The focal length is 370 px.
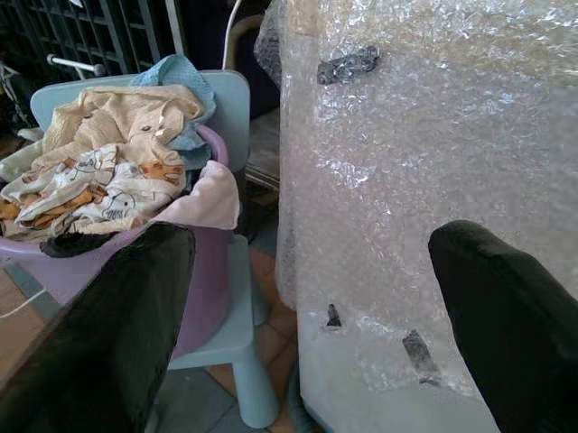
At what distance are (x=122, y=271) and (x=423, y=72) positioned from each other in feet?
0.74

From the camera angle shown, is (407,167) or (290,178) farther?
(290,178)

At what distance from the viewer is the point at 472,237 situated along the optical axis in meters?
0.09

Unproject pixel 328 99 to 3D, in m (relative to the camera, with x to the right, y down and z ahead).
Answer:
(0.031, -0.092, 0.295)

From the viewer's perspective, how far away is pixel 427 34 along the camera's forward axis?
0.23 metres

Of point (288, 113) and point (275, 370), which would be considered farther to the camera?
point (275, 370)

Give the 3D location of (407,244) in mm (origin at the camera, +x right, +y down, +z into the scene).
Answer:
(90, 24, 282)

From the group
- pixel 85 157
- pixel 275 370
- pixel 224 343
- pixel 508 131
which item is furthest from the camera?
pixel 275 370

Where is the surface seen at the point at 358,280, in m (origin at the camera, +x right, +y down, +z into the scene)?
(0.062, 0.059, 0.329)

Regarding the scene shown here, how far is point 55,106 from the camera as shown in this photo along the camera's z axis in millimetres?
605

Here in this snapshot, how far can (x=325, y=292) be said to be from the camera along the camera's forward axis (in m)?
0.37

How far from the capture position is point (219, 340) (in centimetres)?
65.8

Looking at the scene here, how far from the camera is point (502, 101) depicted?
0.688ft

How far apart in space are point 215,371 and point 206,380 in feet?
0.10

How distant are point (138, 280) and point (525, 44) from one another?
222mm

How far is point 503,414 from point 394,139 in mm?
214

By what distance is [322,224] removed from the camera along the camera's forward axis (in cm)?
34.8

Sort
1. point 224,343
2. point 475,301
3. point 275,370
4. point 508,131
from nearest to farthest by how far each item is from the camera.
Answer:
point 475,301, point 508,131, point 224,343, point 275,370

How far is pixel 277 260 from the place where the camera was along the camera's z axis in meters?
0.47

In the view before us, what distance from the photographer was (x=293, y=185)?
376 mm

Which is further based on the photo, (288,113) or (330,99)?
(288,113)

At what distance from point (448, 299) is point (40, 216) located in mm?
483

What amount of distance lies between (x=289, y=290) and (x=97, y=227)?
23.6 cm
